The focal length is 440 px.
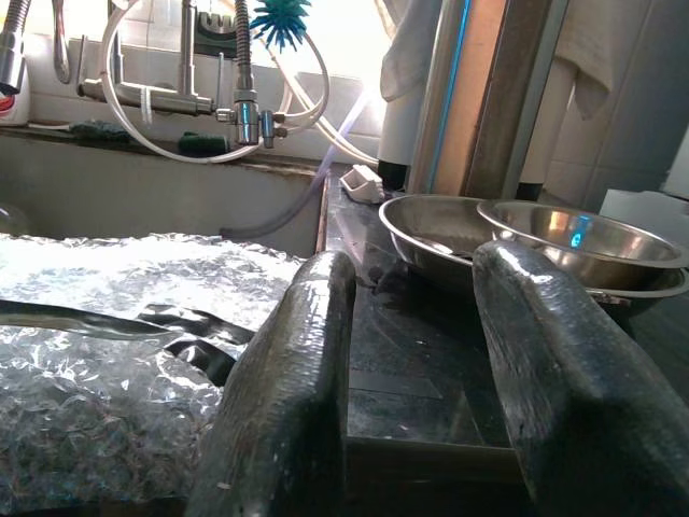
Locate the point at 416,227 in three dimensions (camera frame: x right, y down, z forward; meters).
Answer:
(0.056, -0.023, 0.331)

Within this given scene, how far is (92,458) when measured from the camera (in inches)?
5.52

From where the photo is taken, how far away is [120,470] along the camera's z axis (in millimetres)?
141

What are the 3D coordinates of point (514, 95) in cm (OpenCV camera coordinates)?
(15.5, -14.7, 38.7)

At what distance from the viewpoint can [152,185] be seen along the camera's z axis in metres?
0.587

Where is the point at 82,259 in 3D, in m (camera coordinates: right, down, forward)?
(-0.117, 0.001, 0.193)

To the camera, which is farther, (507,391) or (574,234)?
(574,234)

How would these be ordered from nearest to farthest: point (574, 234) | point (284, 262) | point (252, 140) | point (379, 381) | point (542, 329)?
point (542, 329), point (379, 381), point (284, 262), point (574, 234), point (252, 140)

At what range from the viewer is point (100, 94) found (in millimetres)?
558

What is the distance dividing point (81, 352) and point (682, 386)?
265 millimetres

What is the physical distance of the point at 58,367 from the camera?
145mm

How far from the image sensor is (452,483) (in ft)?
0.505

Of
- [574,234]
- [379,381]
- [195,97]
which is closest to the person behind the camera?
[379,381]

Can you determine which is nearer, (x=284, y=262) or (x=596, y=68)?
(x=284, y=262)

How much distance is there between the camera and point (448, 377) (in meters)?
0.190

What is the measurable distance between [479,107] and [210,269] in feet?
0.992

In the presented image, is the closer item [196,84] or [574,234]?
[574,234]

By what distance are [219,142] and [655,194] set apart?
546mm

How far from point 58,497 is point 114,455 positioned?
2.2 cm

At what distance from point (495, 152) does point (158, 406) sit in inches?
14.39

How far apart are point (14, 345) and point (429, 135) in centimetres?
35.9

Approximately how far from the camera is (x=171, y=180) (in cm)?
58.5

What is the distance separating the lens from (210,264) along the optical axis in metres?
0.202
